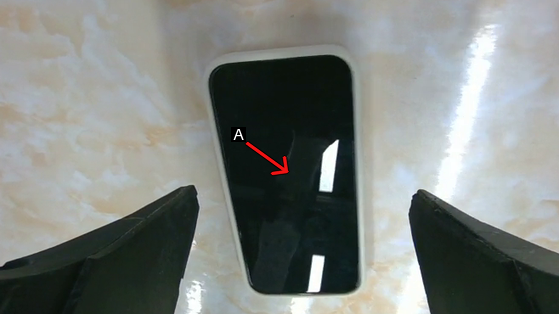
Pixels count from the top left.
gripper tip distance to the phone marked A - 5 cm
